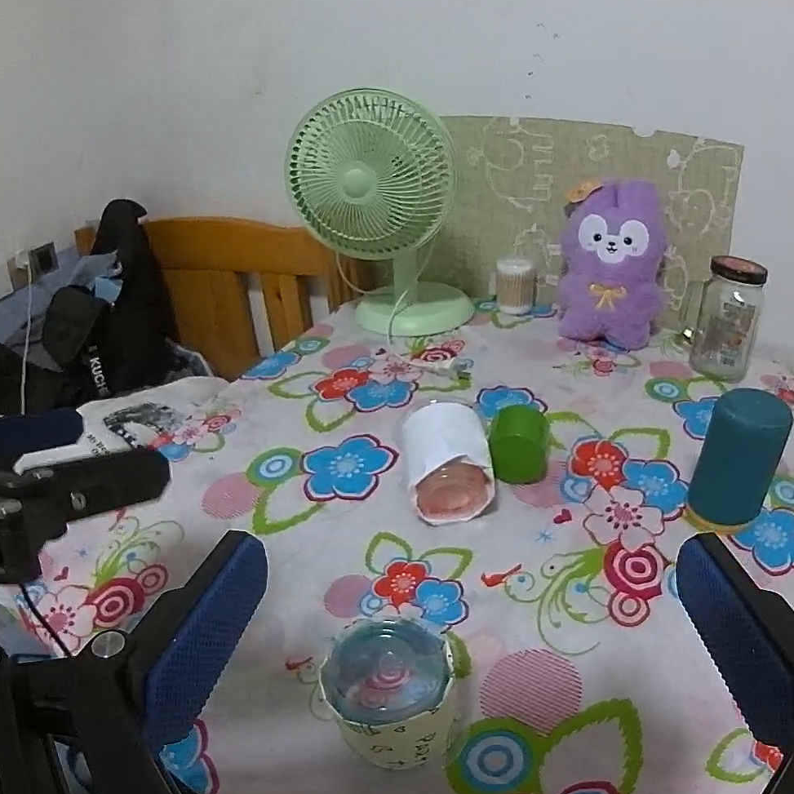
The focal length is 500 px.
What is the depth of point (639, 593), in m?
0.313
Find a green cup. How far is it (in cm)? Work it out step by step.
Location: (516, 436)
Opposite edges: (518, 405), (518, 483)
Apparent span = 483 - 405 = 78 px
Actual span ≈ 6.5 cm
Depth = focal length * actual span / apparent span = 500 * 6.5 / 78 = 41.7 cm
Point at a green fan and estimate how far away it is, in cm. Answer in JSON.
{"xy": [367, 166], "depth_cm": 51.8}
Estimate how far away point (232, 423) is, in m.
0.489
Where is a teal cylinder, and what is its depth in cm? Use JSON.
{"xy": [748, 428], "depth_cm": 30.6}
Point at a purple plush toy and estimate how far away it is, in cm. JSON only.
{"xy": [612, 244], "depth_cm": 59.9}
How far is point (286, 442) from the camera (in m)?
0.463
